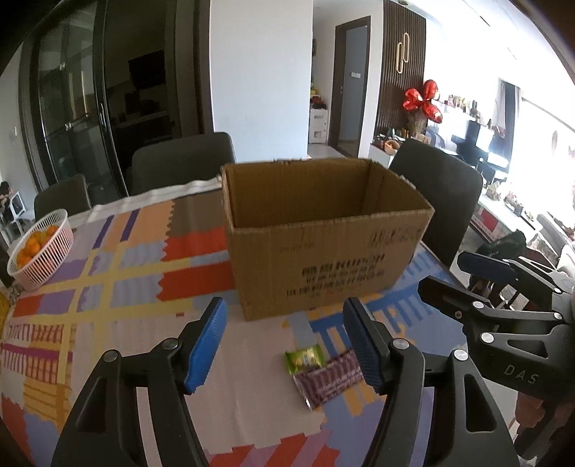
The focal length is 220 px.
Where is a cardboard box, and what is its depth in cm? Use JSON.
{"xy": [318, 232], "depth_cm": 18.9}
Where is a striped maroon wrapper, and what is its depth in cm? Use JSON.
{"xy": [318, 386], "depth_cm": 20.0}
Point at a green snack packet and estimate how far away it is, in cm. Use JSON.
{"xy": [304, 359], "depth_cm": 22.1}
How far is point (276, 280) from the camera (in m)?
0.22
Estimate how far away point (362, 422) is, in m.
0.17
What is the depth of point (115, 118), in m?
2.23
